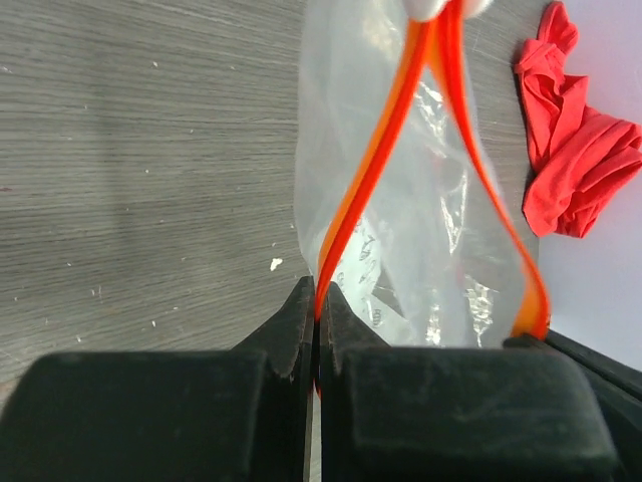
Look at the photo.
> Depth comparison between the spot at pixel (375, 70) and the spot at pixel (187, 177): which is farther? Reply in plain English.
That's the spot at pixel (375, 70).
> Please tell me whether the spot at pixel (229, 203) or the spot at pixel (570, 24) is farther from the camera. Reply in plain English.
the spot at pixel (570, 24)
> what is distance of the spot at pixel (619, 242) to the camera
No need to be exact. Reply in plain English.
Roughly 59 cm from the viewpoint.
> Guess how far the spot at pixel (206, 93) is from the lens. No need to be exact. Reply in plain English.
That's 21 cm.
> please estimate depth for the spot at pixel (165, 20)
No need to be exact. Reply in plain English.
Looks like 19 cm.
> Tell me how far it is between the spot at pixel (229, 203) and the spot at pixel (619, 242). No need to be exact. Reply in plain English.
Around 62 cm.
